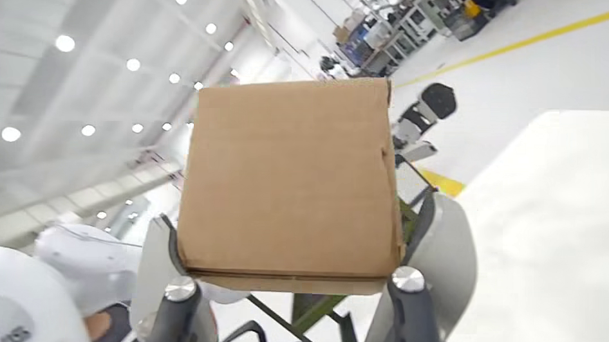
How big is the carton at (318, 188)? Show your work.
Real size ≈ 7.8 cm
Edge pixels: (181, 194), (396, 185)
Size in pixels = sqrt((396 - 181)^2 + (194 - 185)^2) = 215 px
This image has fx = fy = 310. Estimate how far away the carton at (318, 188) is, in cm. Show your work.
Distance from the camera = focal length * real size / size in pixels = 310 * 7.8 / 215 = 11.2 cm
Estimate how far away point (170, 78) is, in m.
6.37
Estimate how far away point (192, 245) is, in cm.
10.7
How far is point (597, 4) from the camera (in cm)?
172.7
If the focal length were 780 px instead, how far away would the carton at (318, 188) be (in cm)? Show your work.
Distance from the camera = focal length * real size / size in pixels = 780 * 7.8 / 215 = 28.3 cm
